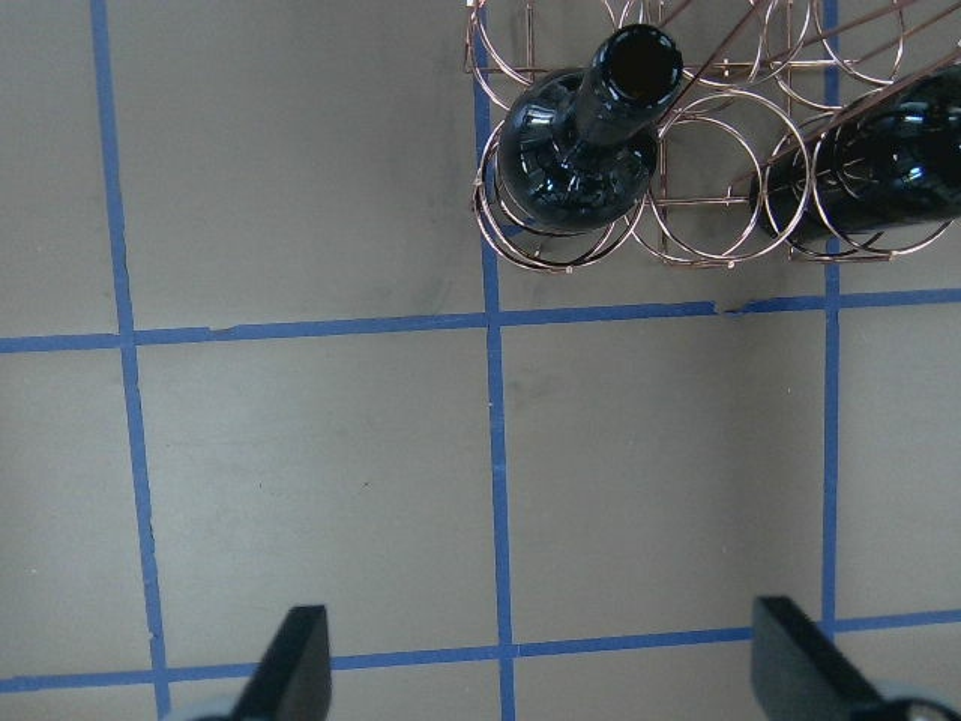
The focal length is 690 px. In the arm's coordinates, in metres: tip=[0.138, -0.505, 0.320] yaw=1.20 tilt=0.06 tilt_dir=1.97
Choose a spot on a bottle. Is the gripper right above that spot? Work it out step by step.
Bottle: pixel (578, 143)
Going straight down, the gripper lands at: (483, 420)
Gap right in the image ≈ 0.033 m
Gap up in the image ≈ 0.137 m
Image right, in the arm's axes = (cos(yaw), sin(yaw)) = (cos(1.20), sin(1.20)) = (0.362, 0.932)
Image up, in the arm's axes = (-sin(yaw), cos(yaw)) = (-0.932, 0.362)
Move = gap right × image right + gap up × image up = 0.033 × (0.362, 0.932) + 0.137 × (-0.932, 0.362) = (-0.116, 0.080) m
New position = tip + move = (0.138, -0.505) + (-0.116, 0.080) = (0.022, -0.425) m
Distance to move = √((-0.116)² + 0.080²) = 0.141 m
Lined up (within 0.02 m)? 0.141 ≥ 0.02, so no
